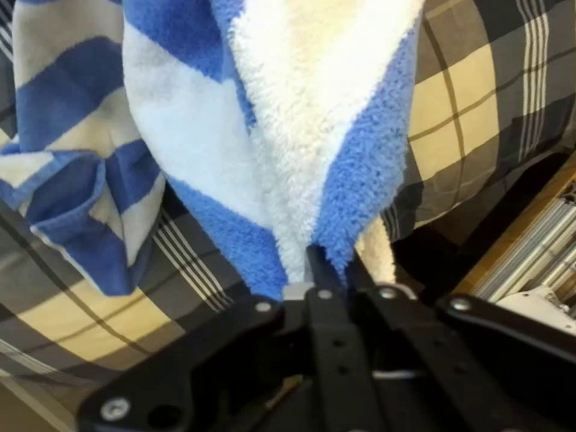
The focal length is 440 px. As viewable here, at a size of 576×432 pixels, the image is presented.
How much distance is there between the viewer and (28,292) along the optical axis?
0.594m

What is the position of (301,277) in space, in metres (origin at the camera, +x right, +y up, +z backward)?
(0.004, -0.021, -0.151)

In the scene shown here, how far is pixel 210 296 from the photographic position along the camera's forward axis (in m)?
0.711

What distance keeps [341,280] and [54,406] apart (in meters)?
1.725

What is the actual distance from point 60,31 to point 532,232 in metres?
0.737

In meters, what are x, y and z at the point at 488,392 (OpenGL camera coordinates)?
(0.036, -0.032, -0.083)

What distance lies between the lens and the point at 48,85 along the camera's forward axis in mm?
503

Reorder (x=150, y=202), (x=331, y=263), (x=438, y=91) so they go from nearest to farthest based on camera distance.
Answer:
(x=331, y=263), (x=150, y=202), (x=438, y=91)

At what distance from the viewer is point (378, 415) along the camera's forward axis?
0.075 m

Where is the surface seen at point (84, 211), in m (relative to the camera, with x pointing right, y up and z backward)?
(-0.257, 0.006, -0.543)

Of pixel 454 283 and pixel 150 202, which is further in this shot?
pixel 454 283

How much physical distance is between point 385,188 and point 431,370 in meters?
0.073

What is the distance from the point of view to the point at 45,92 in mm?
503

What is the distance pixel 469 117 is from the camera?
706 millimetres

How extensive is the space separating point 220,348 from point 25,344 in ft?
2.281

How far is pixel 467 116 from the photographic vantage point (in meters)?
0.703

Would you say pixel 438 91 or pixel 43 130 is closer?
pixel 43 130

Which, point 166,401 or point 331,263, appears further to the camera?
point 331,263

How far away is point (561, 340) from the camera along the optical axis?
0.363 feet

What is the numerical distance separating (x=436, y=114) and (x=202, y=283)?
44.0cm

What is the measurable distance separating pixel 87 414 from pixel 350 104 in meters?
0.126

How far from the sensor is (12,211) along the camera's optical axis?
0.545m

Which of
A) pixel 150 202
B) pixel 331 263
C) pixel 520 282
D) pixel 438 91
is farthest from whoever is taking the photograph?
pixel 520 282
